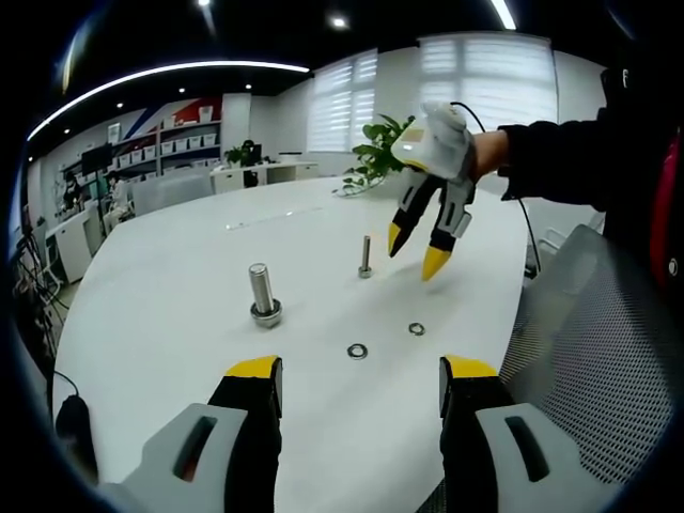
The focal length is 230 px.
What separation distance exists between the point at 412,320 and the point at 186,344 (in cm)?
26.0

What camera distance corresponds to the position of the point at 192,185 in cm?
88.8

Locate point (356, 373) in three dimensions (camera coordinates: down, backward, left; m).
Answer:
(0.099, -0.185, 0.000)

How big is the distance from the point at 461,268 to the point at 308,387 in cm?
32.2

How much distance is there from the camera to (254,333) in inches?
8.49

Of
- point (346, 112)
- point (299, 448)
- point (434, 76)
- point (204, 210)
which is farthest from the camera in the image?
point (346, 112)

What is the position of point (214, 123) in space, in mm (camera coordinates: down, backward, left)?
(-3462, -4036, 3541)

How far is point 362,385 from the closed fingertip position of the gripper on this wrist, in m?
0.075

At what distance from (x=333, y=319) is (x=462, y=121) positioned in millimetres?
244

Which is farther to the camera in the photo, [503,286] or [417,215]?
[503,286]

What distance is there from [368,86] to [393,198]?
132.48 inches

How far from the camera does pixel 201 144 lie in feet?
12.730

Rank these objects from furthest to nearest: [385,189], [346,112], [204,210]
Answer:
[346,112] > [385,189] > [204,210]

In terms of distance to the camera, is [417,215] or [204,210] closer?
[417,215]

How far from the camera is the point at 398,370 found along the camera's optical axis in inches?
7.45

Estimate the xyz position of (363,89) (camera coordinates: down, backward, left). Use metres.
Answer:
(-2.922, -3.012, -0.133)

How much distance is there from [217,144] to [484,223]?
6.034 m

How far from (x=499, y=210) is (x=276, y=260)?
1067 millimetres

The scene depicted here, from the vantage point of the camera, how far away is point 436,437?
0.126 m

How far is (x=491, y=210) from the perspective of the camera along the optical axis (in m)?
0.914

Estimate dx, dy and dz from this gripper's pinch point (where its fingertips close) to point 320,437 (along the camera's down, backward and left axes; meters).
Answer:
(0.070, -0.012, 0.030)

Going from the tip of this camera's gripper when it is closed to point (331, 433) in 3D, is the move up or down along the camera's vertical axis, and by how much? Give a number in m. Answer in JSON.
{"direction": "down", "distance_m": 0.068}

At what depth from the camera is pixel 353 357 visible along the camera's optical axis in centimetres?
20.1

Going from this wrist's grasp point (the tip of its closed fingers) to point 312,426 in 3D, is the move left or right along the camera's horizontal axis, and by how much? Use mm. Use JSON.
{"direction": "left", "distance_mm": 36}

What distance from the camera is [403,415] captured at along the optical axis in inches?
5.79

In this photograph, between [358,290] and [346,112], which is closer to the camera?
[358,290]

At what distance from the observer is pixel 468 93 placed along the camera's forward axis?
6.249ft
